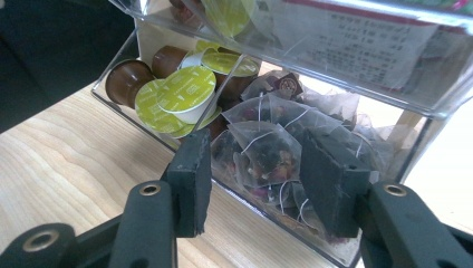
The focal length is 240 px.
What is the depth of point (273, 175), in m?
0.170
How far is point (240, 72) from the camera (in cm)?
20.9
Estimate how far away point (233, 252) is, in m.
0.200
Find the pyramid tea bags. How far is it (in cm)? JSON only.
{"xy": [268, 147], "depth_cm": 17.4}
